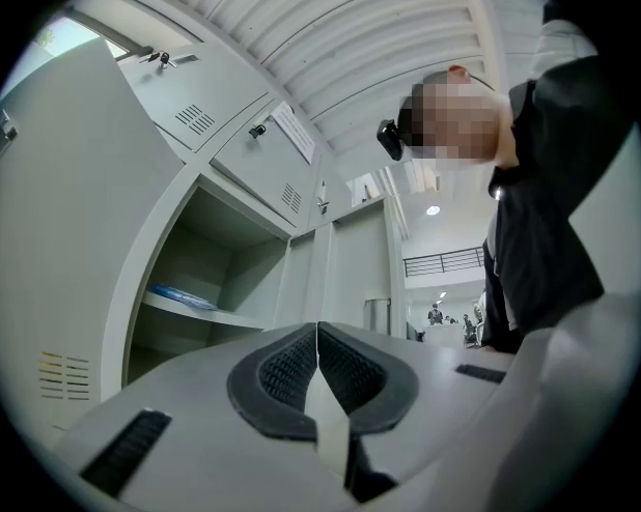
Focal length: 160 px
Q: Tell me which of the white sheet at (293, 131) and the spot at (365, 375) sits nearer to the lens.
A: The spot at (365, 375) sits closer.
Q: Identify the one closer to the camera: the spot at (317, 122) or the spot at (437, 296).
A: The spot at (317, 122) is closer.
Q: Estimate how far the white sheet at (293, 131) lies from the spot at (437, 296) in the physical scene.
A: It comes to 6935 millimetres.
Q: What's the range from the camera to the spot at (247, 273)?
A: It's about 502 millimetres away.
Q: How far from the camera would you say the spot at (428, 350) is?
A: The camera is 64 millimetres from the spot at (428, 350).
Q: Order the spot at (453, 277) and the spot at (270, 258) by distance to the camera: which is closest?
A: Pretty sure it's the spot at (270, 258).
